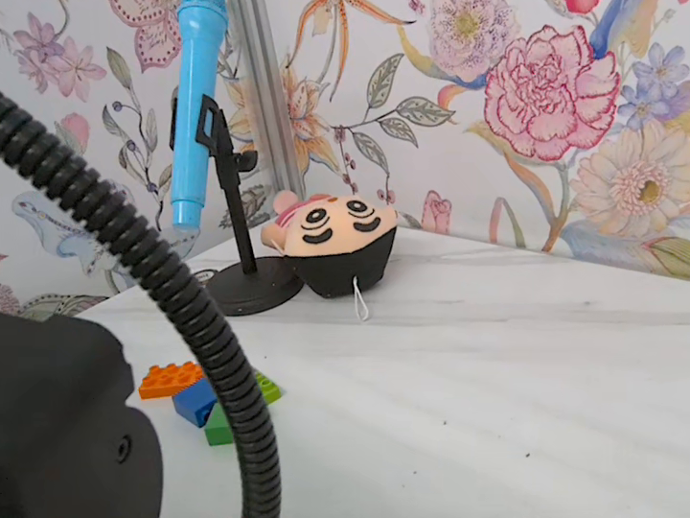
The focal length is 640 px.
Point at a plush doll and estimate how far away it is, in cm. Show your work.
Pixel: (331, 234)
Opposite edges: (311, 286), (339, 198)
Apparent size = √((339 - 311)² + (286 - 198)²) = 92 px
Physical size ≈ 8.8 cm
Distance from the camera = focal length · physical size / apparent size = 640 · 8.8 / 92 = 61.2 cm
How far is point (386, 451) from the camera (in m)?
0.460
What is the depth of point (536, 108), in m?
0.676
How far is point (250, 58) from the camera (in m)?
0.915
